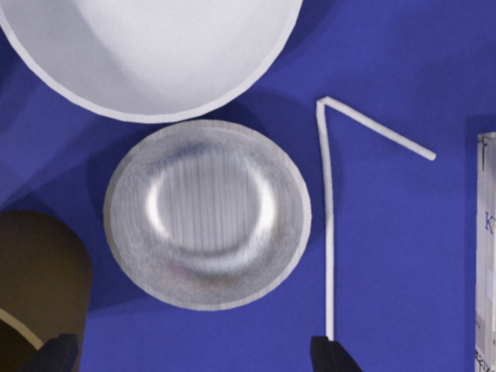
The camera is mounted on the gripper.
Horizontal and vertical move so the jaws point at the bowl near (147,31)? 2.3cm to the left and 8.1cm up
Horizontal and vertical move so the jaws point at the cup? 5.8cm to the left and 0.8cm up
Horizontal and vertical move so the jaws point at the spot at pixel (352,119)? 6.4cm to the right and 4.3cm up
